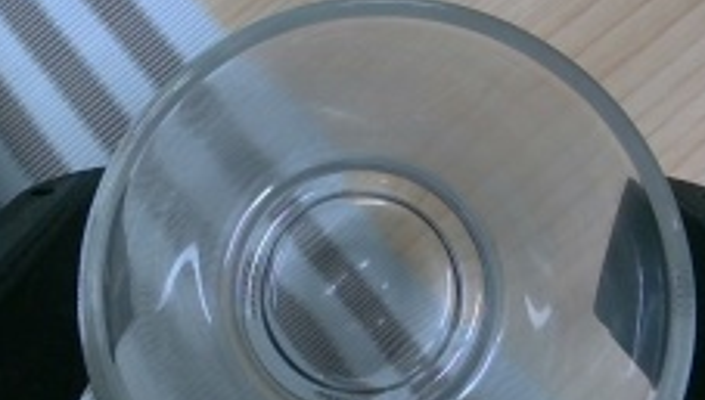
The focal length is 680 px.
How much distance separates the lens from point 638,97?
0.623ft

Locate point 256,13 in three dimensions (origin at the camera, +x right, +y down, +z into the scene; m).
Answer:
(-0.029, -0.055, 0.196)

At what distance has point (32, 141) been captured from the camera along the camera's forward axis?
19.2 centimetres

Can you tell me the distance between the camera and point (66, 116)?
0.631 feet

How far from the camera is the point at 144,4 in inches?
7.73

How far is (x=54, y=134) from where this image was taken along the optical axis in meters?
0.19

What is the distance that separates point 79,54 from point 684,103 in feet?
0.57

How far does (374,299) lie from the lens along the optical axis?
0.553ft

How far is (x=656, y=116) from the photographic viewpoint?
18.9 centimetres

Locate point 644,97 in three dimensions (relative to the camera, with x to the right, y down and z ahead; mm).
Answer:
(79, -28, 190)

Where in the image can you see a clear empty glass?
(377, 283)

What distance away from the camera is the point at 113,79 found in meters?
0.19

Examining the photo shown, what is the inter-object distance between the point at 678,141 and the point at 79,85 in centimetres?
17.0
